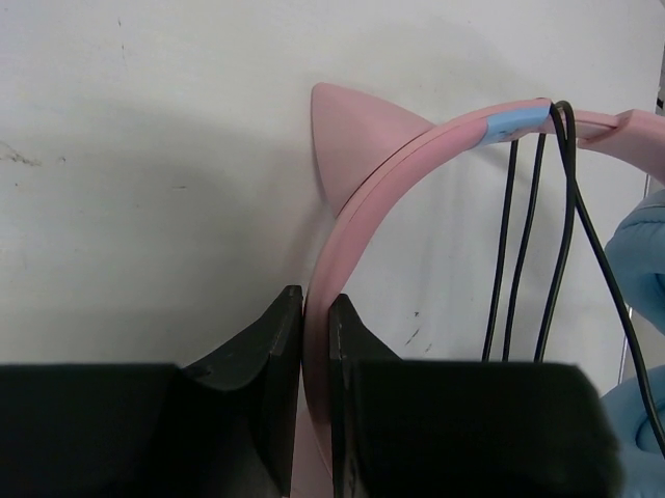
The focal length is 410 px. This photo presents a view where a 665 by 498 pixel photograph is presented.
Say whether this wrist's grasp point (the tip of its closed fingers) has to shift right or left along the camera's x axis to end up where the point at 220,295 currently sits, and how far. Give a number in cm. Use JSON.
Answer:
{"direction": "left", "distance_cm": 3.3}

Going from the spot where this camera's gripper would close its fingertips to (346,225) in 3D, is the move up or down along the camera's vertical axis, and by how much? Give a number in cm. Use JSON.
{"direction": "up", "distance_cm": 2.4}

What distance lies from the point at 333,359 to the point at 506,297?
195 mm

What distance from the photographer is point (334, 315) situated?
114 millimetres

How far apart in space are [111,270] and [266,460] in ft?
0.264

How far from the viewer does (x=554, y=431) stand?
0.030m

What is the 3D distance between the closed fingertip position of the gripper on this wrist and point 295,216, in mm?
32

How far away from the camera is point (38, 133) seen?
0.354 ft

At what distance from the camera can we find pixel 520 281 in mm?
257

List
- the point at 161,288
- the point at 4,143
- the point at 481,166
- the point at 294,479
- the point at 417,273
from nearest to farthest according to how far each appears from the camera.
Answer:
1. the point at 4,143
2. the point at 161,288
3. the point at 294,479
4. the point at 417,273
5. the point at 481,166

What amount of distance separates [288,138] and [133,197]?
0.193 feet

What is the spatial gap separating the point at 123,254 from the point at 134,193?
0.062 feet

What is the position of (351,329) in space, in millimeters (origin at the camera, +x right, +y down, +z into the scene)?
(5, 19, 102)

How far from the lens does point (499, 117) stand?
0.127 m

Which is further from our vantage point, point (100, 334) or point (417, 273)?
point (417, 273)

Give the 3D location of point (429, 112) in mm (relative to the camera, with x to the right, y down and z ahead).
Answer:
(47, -68, 196)

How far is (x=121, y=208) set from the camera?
121mm

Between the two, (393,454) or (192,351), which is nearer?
(393,454)

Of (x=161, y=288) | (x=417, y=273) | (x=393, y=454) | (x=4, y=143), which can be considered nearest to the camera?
(x=393, y=454)

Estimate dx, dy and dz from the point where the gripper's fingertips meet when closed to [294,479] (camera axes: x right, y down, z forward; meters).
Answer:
(-0.009, 0.076, 0.015)

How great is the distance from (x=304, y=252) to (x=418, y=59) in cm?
10.7

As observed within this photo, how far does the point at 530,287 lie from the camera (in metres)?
0.264

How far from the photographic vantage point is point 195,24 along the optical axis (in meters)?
0.129

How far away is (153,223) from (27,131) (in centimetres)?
3.9

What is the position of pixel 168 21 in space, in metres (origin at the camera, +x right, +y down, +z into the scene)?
(-0.050, -0.071, 0.124)

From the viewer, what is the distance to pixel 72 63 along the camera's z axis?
11.1cm
